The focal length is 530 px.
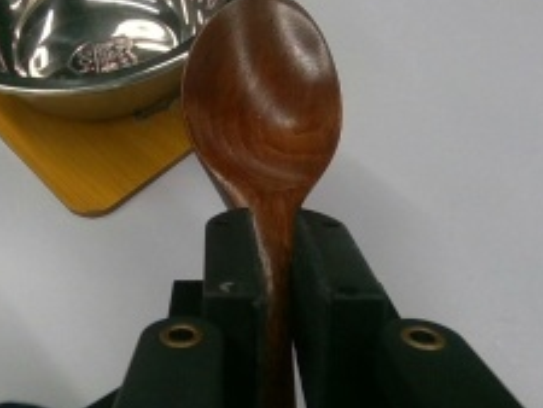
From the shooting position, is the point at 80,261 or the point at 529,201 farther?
the point at 529,201

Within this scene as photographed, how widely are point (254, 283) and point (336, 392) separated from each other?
19 millimetres

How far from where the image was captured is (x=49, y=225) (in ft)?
0.641

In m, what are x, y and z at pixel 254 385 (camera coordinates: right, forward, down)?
(-0.003, 0.076, 0.026)

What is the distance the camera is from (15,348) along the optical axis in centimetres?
16.9

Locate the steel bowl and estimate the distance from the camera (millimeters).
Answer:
(76, 8), 245 millimeters

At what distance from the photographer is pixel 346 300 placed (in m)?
0.074

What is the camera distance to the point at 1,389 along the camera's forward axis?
16.1 cm

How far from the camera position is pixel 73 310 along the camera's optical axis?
178 millimetres

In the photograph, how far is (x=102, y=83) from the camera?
0.555 feet

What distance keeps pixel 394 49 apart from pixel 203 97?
0.158 meters

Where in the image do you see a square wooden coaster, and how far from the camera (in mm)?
(95, 158), 210 mm

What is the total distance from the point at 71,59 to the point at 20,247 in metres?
0.097

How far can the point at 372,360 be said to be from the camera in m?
0.074

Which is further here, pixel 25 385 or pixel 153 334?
pixel 25 385

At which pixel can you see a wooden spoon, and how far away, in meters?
(266, 105), 0.129 meters

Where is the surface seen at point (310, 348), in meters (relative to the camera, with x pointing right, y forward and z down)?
(0.006, 0.083, 0.023)

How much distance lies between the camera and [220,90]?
0.132 m

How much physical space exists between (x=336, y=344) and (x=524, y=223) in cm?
16.3

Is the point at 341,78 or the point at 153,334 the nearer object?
the point at 153,334
